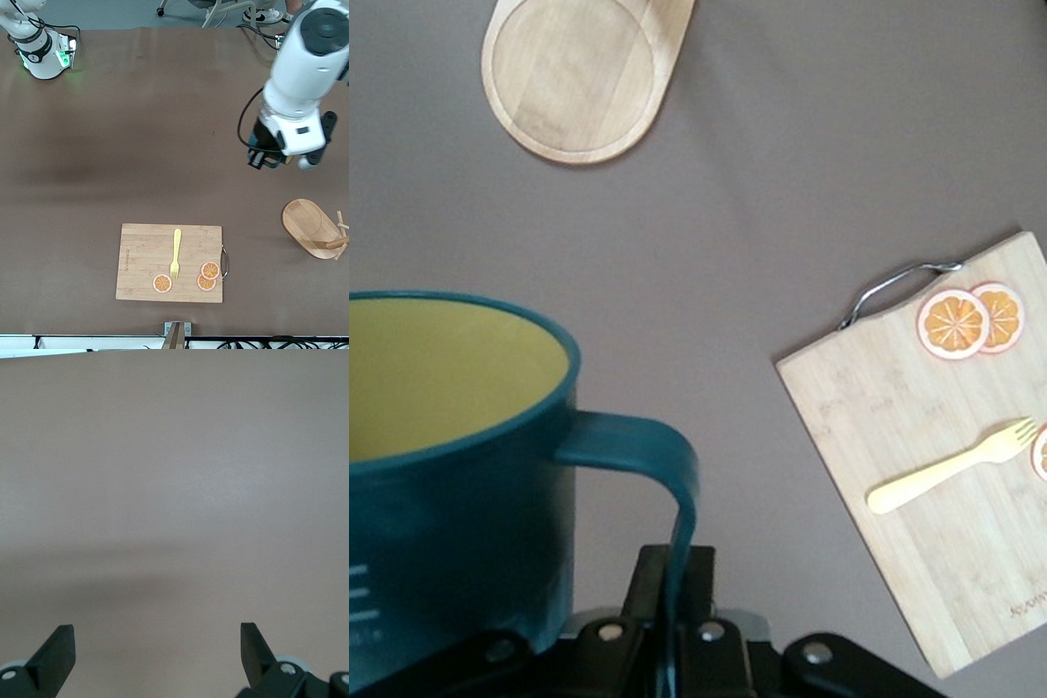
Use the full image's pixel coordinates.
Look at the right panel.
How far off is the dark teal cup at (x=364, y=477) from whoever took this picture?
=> 9.0 cm
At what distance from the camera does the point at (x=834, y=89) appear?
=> 51.1 cm
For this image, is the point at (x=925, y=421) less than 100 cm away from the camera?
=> Yes
